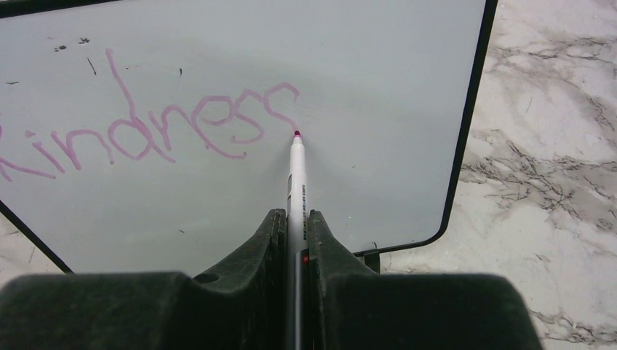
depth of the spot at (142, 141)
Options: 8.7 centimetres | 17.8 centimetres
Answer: 17.8 centimetres
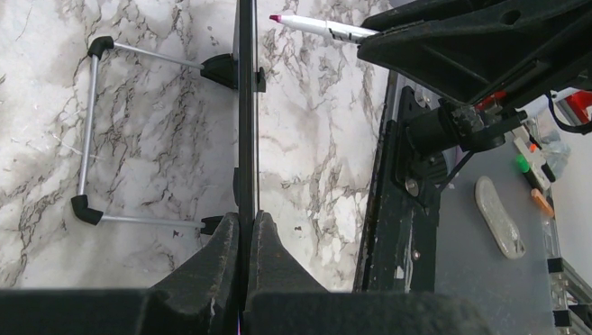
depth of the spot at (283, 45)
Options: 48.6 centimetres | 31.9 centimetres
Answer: 48.6 centimetres
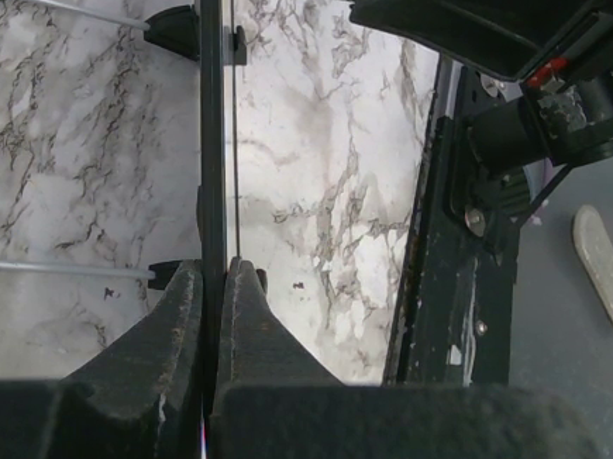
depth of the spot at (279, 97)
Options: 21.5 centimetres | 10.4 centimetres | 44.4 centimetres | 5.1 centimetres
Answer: 44.4 centimetres
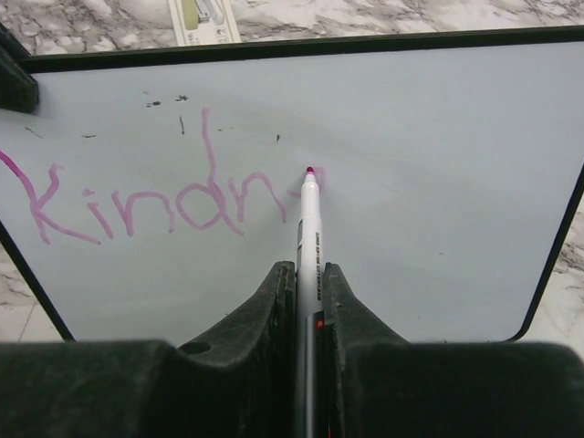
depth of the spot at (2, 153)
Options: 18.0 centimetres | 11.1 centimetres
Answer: 18.0 centimetres
